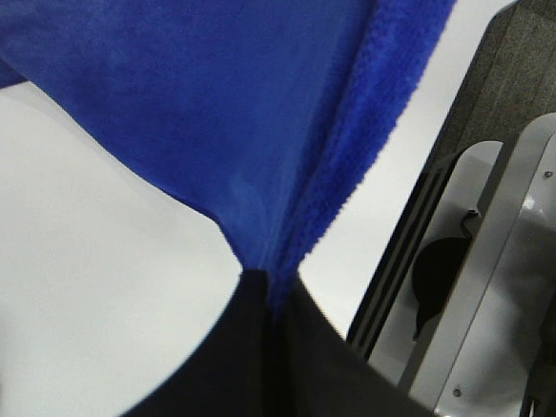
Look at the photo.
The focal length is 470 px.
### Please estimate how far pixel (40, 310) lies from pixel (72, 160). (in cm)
It comes to 12.3cm.

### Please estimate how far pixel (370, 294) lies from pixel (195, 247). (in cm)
It comes to 52.9cm.

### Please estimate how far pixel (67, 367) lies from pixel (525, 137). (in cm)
It comes to 58.7cm.

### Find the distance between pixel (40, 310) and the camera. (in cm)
38.1cm from the camera.

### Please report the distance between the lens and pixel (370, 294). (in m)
The camera is 0.851m from pixel (370, 294).

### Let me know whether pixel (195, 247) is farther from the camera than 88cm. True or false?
false

